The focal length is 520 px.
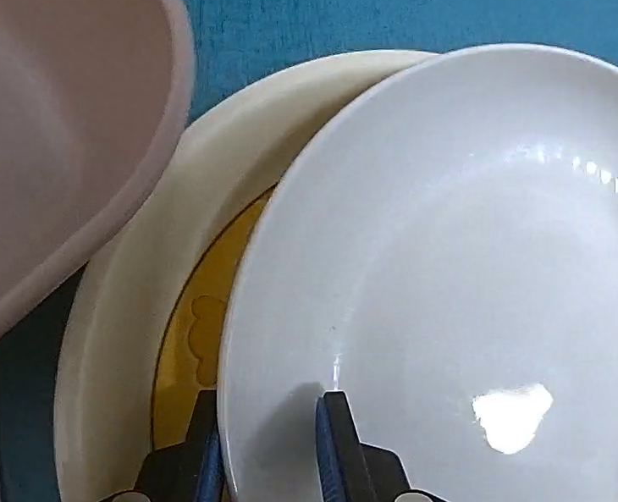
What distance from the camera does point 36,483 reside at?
139mm

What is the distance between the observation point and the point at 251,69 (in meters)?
0.213

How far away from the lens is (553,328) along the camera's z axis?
0.156 m

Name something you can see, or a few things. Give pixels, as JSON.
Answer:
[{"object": "yellow-centred plate", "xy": [138, 351]}]

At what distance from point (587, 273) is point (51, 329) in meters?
0.184

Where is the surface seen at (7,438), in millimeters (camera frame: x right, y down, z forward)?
(-99, 60, 142)

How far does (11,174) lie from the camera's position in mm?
169

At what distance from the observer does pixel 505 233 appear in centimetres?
15.9

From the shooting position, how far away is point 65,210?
171mm

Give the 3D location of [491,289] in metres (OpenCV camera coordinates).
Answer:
(0.058, 0.011, 0.157)

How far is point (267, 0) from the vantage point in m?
0.227

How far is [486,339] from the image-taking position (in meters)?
0.154

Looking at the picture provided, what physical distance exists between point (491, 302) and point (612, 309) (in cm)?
5.2

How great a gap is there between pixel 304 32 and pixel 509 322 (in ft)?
0.514

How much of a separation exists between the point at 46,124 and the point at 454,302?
0.160m
